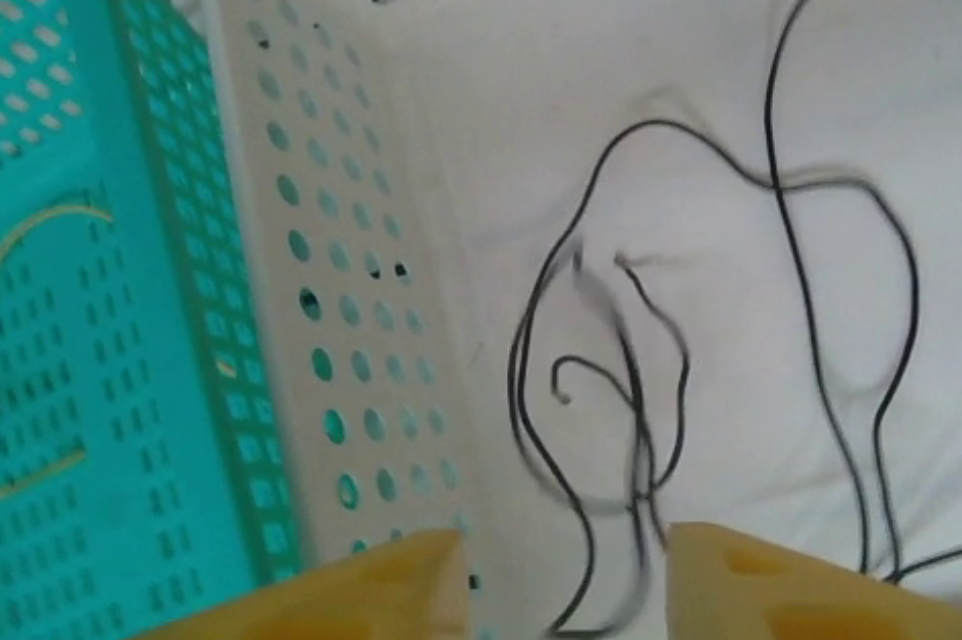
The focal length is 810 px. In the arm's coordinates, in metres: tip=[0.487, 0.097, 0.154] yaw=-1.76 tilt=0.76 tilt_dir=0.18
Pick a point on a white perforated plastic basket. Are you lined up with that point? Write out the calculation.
White perforated plastic basket: pixel (335, 182)
Spot straight below the gripper: (727, 506)
Gap right in the image ≈ -0.091 m
Gap up in the image ≈ 0.085 m
Image right, in the arm's axes = (cos(yaw), sin(yaw)) = (cos(-1.76), sin(-1.76)) = (-0.188, -0.982)
Image up, in the arm's axes = (-sin(yaw), cos(yaw)) = (0.982, -0.188)
Move = gap right · image right + gap up · image up = -0.091 · (-0.188, -0.982) + 0.085 · (0.982, -0.188) = (0.101, 0.073) m
Target = tip + move = (0.487, 0.097) + (0.101, 0.073) = (0.588, 0.170) m
Length of the move = √(0.101² + 0.073²) = 0.125 m
Lined up (within 0.02 m)? 0.125 ≥ 0.02, so no
